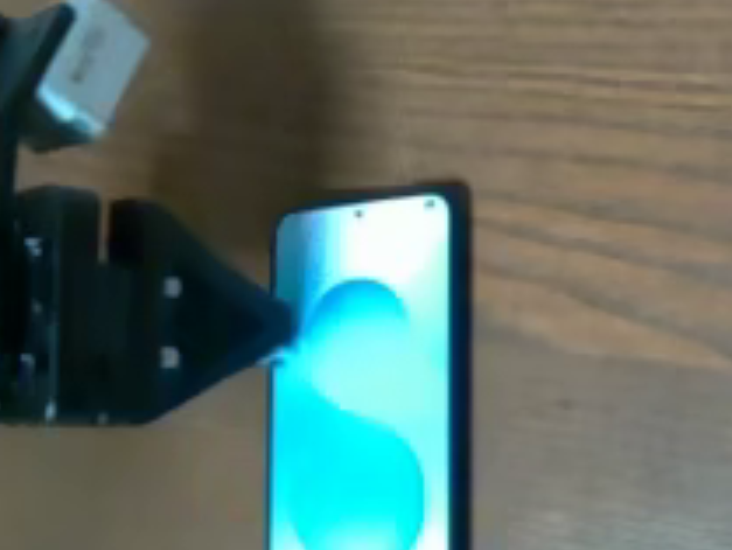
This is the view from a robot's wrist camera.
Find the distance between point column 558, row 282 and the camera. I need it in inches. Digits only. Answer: 14.3
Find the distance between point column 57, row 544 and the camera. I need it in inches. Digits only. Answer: 18.1
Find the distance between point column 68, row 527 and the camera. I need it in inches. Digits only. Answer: 18.0
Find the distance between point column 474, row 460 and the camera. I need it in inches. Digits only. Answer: 14.5
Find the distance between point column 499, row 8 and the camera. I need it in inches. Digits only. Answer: 15.4
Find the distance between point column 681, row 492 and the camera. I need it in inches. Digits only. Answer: 13.0
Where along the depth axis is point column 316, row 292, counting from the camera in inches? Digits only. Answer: 15.9
